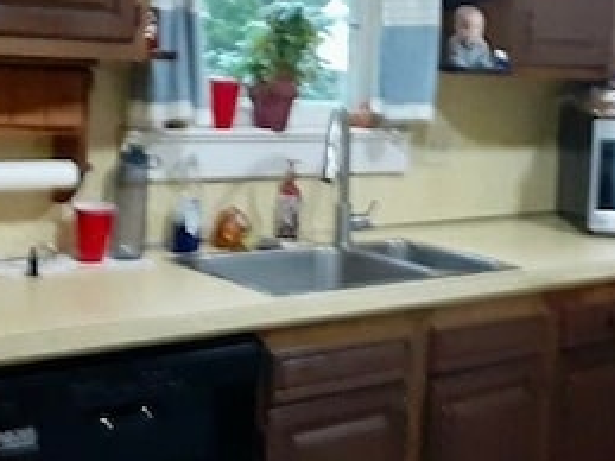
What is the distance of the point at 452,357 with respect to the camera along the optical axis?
111 inches

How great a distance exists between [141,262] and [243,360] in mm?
493

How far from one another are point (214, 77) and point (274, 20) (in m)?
0.20

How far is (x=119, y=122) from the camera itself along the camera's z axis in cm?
289

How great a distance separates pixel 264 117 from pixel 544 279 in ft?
2.57

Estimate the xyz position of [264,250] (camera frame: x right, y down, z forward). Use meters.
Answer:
(-0.10, 0.05, 3.09)

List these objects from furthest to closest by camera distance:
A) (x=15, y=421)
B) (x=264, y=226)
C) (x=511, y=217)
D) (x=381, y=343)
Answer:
1. (x=511, y=217)
2. (x=264, y=226)
3. (x=381, y=343)
4. (x=15, y=421)

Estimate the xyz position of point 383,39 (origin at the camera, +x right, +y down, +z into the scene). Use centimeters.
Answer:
(20, -51, 331)

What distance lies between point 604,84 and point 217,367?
1.77 m

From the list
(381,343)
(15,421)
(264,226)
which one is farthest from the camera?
(264,226)

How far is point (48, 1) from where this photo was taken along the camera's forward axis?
8.01ft

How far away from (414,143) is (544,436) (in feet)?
3.01

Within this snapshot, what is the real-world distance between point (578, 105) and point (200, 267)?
1417 millimetres

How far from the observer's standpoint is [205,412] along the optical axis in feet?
7.85

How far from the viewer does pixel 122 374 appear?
226cm

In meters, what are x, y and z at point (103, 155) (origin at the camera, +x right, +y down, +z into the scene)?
(-0.46, -0.17, 2.88)

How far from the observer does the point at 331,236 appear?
3.30m

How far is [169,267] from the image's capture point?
279 centimetres

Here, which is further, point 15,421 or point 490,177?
point 490,177

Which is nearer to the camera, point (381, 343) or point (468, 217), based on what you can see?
point (381, 343)

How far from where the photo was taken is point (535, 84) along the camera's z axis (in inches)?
149

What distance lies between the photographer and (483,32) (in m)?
3.40

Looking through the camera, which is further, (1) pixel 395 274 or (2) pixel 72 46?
(1) pixel 395 274
